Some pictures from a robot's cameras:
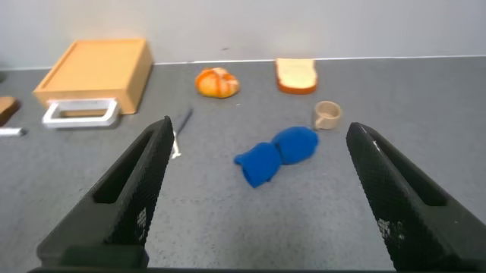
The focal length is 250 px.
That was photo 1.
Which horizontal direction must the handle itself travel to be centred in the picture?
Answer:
right
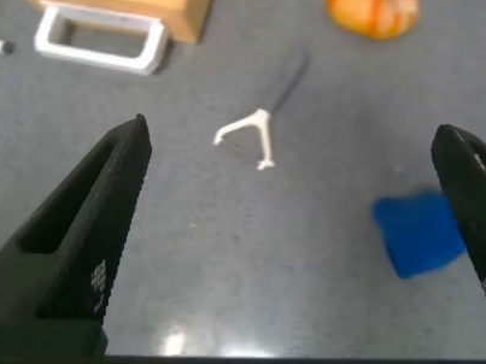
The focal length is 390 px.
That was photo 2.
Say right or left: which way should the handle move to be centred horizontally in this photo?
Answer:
right
